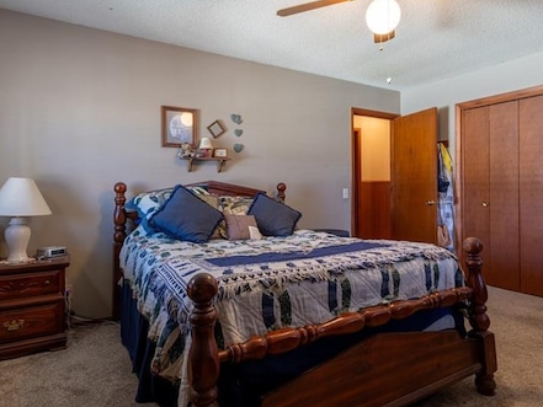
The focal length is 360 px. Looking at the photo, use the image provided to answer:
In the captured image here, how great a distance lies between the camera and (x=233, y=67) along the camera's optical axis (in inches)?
144

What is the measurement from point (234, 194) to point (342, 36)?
1.75 metres

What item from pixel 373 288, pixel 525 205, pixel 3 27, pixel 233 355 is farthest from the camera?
pixel 525 205

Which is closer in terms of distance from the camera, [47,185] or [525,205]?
[47,185]

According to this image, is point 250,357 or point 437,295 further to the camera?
point 437,295

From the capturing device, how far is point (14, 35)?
2801 millimetres

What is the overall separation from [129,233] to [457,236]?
3.53 meters

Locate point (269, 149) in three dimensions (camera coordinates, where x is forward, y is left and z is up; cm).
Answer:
(386, 2, 59)

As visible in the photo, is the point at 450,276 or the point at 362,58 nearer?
the point at 450,276

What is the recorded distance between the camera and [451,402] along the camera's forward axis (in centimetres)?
184

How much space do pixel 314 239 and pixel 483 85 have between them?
2.89 metres

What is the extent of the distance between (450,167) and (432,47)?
154 centimetres

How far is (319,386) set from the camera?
1418 mm

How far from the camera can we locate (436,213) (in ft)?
13.8

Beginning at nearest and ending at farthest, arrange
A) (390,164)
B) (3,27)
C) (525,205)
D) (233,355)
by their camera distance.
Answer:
(233,355) → (3,27) → (525,205) → (390,164)

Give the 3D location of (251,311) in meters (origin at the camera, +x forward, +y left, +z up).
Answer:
(1.39, 0.07, -0.40)

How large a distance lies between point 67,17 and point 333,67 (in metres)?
2.48

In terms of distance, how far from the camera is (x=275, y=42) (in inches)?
127

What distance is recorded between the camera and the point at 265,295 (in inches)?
55.7

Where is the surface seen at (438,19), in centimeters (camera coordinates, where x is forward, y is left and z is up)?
(270, -132, 146)

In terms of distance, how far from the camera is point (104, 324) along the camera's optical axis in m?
3.07

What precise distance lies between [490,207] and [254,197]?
262 cm

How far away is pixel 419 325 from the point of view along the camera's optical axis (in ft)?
5.90
